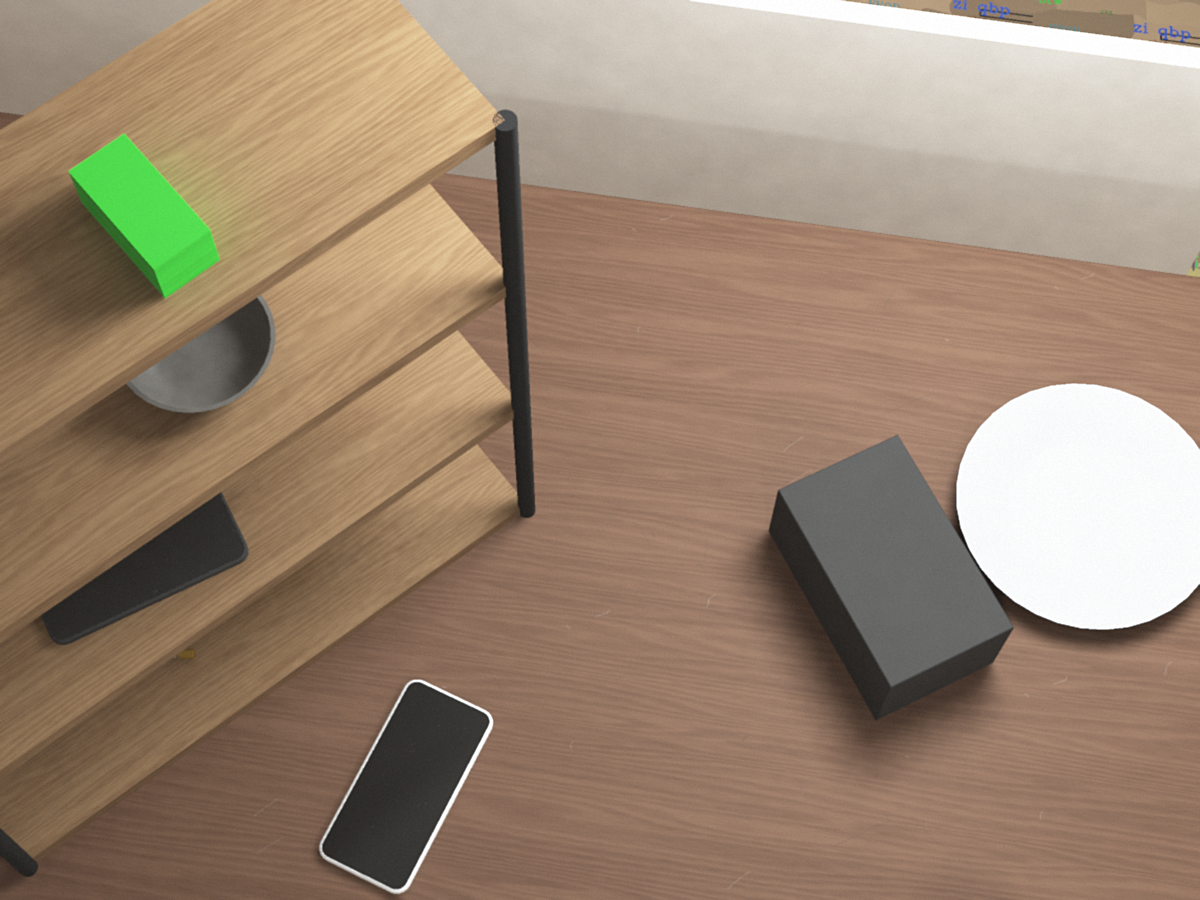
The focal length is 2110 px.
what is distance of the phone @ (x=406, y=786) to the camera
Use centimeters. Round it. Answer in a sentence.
The phone @ (x=406, y=786) appears at a camera distance of 166 cm.
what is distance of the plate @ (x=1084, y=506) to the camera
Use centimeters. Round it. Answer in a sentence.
The plate @ (x=1084, y=506) appears at a camera distance of 177 cm.
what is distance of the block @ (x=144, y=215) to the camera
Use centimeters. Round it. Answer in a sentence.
The block @ (x=144, y=215) appears at a camera distance of 114 cm.
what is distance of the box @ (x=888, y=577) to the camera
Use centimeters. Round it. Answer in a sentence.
The box @ (x=888, y=577) appears at a camera distance of 165 cm.
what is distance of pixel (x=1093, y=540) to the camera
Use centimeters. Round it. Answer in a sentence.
Pixel (x=1093, y=540) appears at a camera distance of 175 cm.
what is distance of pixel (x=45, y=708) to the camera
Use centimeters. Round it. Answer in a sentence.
Pixel (x=45, y=708) appears at a camera distance of 147 cm.
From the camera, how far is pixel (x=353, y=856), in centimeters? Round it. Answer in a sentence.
Along the camera's viewing axis, pixel (x=353, y=856) is 164 cm out.
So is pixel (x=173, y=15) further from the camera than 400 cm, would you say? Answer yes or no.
no
